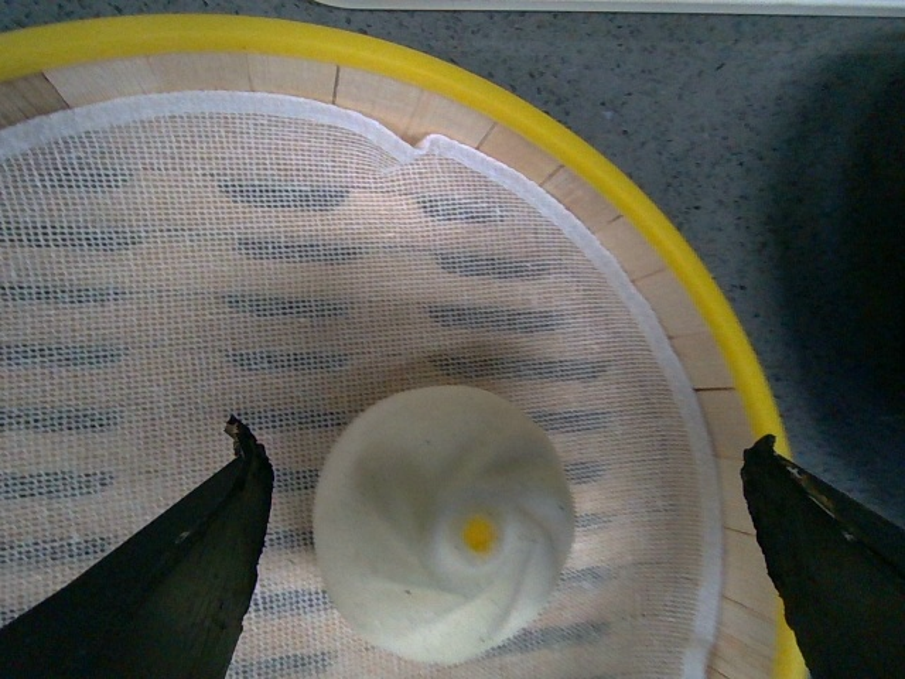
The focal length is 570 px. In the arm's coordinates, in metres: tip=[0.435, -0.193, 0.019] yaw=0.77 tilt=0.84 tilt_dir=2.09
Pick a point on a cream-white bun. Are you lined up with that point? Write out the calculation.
Cream-white bun: at (440, 524)
Going straight down, the gripper lands at: (494, 468)
Gap right in the image: about -0.010 m
Gap up in the image: about -0.009 m
Image right, in the arm's axes = (cos(yaw), sin(yaw)) = (cos(0.77), sin(0.77)) = (0.718, 0.696)
Image up, in the arm's axes = (-sin(yaw), cos(yaw)) = (-0.696, 0.718)
Move = gap right * image right + gap up * image up = -0.010 * (0.718, 0.696) + (-0.009) * (-0.696, 0.718) = (-0.001, -0.013) m
Target = tip + move = (0.435, -0.193) + (-0.001, -0.013) = (0.434, -0.206) m
Distance to move = sqrt((-0.001)^2 + (-0.013)^2) = 0.013 m
Lined up (within 0.02 m)? 0.013 < 0.02, so yes
